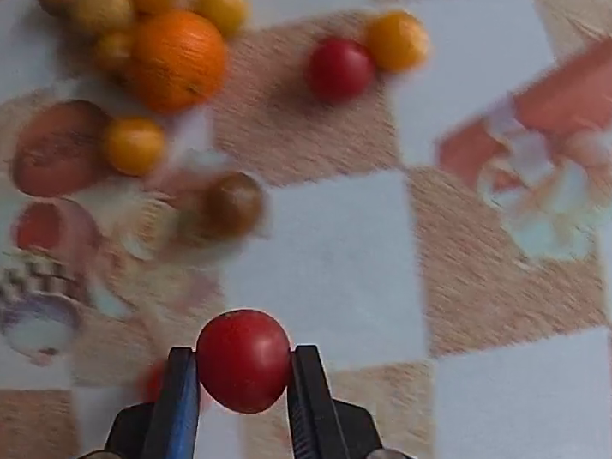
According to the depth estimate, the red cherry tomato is 10.6 cm from the camera.
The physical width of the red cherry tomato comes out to 2.0 cm.
